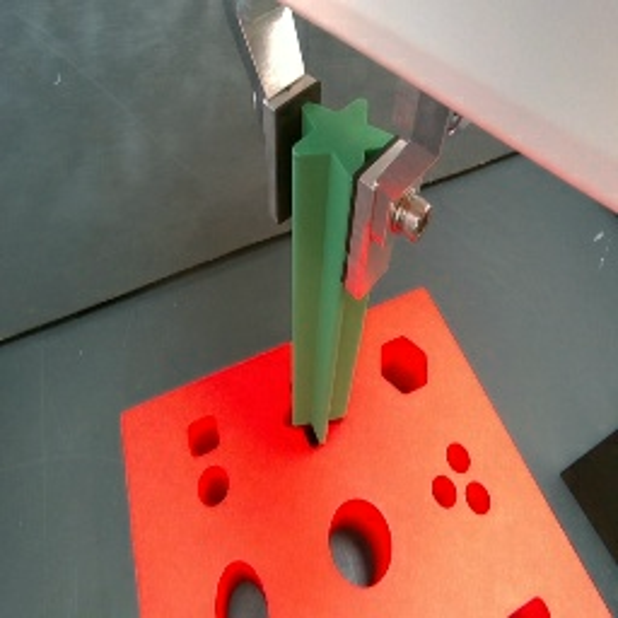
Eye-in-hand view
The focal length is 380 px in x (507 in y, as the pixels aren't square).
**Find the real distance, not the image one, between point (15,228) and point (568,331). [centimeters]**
48.3 cm

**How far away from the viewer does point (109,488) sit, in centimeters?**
26.6 cm

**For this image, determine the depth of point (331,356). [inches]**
6.6 in

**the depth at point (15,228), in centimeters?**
30.2 cm

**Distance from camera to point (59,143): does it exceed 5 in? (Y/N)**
Y

